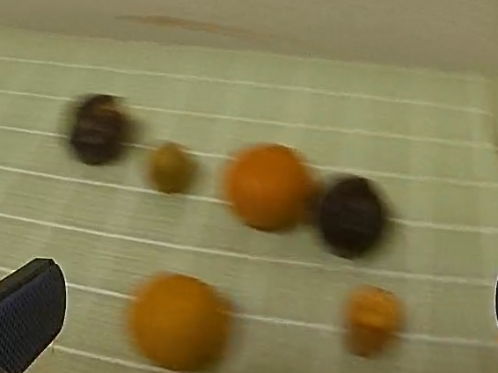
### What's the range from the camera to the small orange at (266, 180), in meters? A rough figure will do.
~0.31 m.

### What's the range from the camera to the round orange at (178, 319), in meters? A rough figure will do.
~0.25 m.

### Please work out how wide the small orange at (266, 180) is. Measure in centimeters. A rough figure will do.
~4 cm.

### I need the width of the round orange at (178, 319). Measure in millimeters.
~41 mm.

